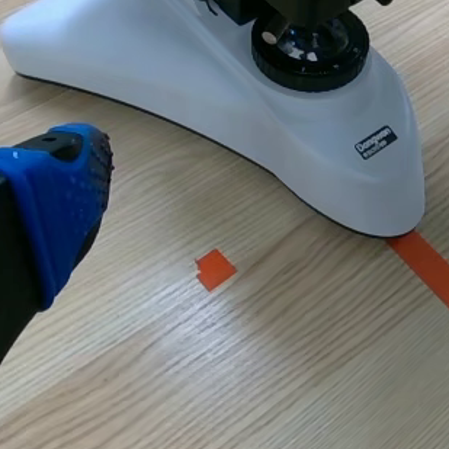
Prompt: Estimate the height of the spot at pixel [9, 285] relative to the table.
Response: 0.212 m

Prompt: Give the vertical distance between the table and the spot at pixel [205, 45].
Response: 0.074 m

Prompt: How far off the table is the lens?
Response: 0.301 m

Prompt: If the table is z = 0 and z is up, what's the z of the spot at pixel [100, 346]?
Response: 0.000 m

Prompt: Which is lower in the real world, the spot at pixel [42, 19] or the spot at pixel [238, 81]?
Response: The spot at pixel [42, 19]

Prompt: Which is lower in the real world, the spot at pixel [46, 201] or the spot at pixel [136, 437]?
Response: The spot at pixel [136, 437]

